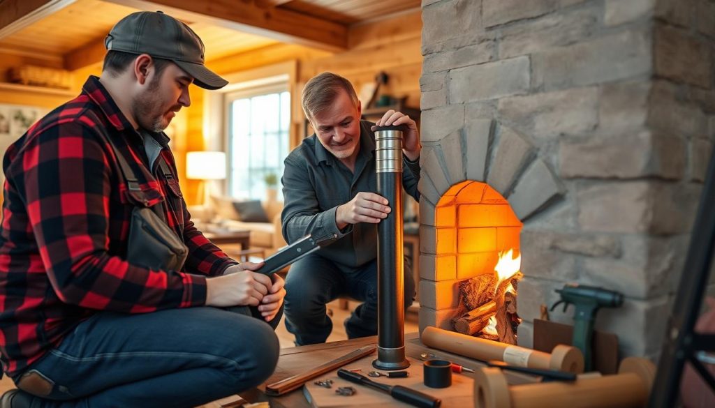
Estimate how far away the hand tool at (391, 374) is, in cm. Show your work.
Edge pixels: (368, 374), (409, 374)
Physical size across the line of sight: about 11.8 cm
Size in the image = 409 - 368 = 41 px
Focal length: about 590 px
Distance = focal length * physical size / size in the image = 590 * 11.8 / 41 = 169.8 cm
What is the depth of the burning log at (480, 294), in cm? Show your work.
Edge pixels: (458, 290), (495, 290)
Physical size across the line of sight: about 13.6 cm
Size in the image = 495 - 458 = 37 px
Distance = focal length * physical size / size in the image = 590 * 13.6 / 37 = 216.9 cm
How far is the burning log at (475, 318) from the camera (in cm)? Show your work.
Edge pixels: (453, 328), (497, 308)
Physical size across the line of sight: about 17.0 cm
Size in the image = sqrt((497 - 453)^2 + (328 - 308)^2) = 48 px
Distance = focal length * physical size / size in the image = 590 * 17.0 / 48 = 209.0 cm
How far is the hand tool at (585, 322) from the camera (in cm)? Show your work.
Edge pixels: (618, 292), (584, 369)
Physical size across the line of sight: about 21.4 cm
Size in the image = sqrt((618 - 584)^2 + (369 - 292)^2) = 84 px
Distance = focal length * physical size / size in the image = 590 * 21.4 / 84 = 150.3 cm
